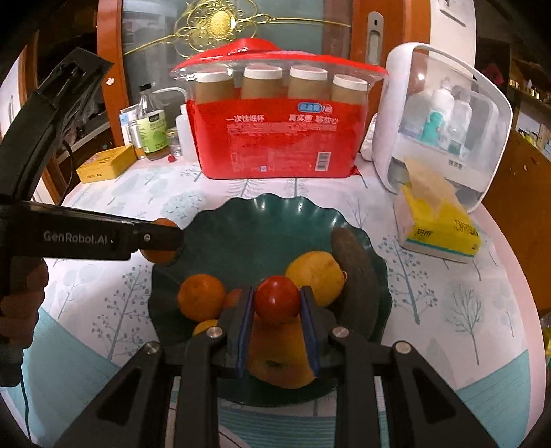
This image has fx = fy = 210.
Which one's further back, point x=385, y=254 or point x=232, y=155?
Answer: Point x=232, y=155
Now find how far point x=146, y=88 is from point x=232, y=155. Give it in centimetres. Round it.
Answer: 31 centimetres
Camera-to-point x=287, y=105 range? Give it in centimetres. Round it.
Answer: 25 centimetres
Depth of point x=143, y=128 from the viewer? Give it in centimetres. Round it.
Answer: 38 centimetres
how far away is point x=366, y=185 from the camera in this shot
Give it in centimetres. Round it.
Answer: 36 centimetres
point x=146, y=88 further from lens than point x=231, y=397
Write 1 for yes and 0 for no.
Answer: 1
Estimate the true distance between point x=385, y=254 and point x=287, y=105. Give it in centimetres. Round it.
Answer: 24 centimetres
